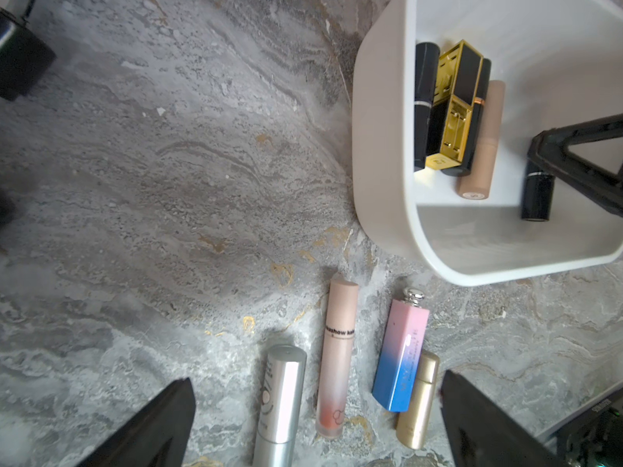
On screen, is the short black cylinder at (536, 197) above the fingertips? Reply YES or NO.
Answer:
YES.
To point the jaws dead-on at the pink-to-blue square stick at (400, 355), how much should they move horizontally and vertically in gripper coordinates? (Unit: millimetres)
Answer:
Go 58 millimetres right and 60 millimetres down.
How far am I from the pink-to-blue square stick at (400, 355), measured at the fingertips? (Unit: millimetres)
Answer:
Distance is 105 millimetres.
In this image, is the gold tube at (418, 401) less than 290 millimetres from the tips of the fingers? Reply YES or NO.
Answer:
YES
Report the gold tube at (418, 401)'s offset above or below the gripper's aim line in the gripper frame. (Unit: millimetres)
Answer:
You'd move 99 millimetres down.
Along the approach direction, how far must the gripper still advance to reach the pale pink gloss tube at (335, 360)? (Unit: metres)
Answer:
0.051 metres ahead.
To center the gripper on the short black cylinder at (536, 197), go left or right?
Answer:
The short black cylinder at (536, 197)? right.
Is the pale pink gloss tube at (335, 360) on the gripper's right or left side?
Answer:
Hmm, right.
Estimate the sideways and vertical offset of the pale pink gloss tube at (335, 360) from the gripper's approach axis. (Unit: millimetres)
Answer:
Go 12 millimetres right and 48 millimetres down.
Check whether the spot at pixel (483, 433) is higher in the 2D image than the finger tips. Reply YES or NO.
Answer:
NO.
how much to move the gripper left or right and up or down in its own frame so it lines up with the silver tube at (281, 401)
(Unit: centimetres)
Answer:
Go 1.9 centimetres left and 5.0 centimetres down.
